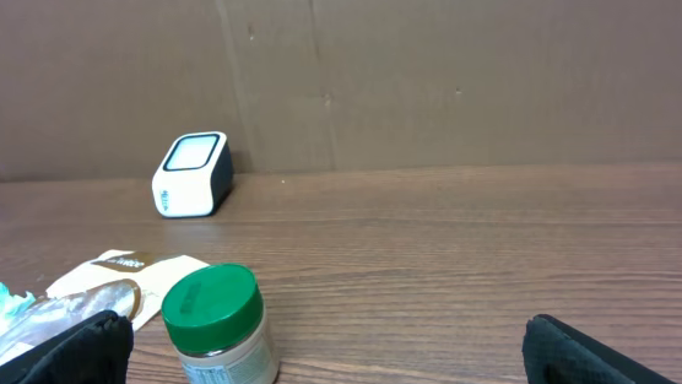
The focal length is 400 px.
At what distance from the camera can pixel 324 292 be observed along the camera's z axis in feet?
1.279

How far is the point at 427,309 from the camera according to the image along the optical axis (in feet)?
1.159

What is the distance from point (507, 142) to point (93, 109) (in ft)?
2.359

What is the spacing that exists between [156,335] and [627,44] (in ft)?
2.065

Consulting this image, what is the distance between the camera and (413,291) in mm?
377

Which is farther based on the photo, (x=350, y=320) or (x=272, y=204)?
(x=272, y=204)

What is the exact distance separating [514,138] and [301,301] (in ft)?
1.295

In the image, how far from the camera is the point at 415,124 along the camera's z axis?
60.1 cm

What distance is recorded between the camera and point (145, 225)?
1.862ft

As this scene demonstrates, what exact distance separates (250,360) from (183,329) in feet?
0.171

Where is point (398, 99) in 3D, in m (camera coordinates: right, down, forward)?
(0.084, -0.136, 0.589)

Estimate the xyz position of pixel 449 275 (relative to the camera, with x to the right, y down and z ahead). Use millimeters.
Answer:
(106, 81, 390)

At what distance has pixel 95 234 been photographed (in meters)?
0.559

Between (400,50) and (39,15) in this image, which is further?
(39,15)

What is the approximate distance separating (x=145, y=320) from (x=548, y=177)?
0.521m

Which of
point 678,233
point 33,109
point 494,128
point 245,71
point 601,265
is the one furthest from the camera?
point 33,109

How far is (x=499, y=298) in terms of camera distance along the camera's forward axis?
355 mm

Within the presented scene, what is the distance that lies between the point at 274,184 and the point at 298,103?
134mm

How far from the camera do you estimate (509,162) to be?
0.596 metres

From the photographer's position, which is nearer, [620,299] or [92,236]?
[620,299]

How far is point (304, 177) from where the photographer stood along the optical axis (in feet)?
2.129

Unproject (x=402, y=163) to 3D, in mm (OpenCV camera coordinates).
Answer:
(98, -45, 634)

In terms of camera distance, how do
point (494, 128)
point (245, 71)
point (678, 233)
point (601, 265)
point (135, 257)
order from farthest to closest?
1. point (245, 71)
2. point (494, 128)
3. point (135, 257)
4. point (678, 233)
5. point (601, 265)
